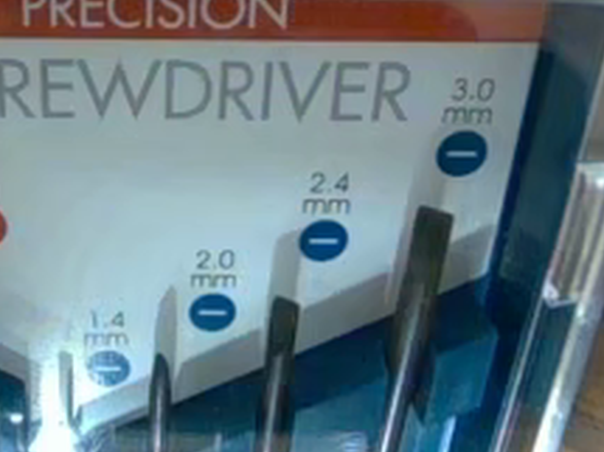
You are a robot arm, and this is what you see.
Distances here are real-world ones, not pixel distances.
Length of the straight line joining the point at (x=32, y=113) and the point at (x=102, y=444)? Roughly 3.2 centimeters in a straight line.
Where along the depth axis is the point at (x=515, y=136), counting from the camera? I'd say 7.7 centimeters.
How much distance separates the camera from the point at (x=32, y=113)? The depth is 6.6 centimeters.
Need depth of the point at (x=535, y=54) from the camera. I'd estimate 7.4 centimeters.
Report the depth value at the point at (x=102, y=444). Depth: 8.1 centimeters.
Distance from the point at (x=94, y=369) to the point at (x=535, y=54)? Straight line: 4.4 centimeters.
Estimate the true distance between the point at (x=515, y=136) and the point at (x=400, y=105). Around 1.0 centimeters.
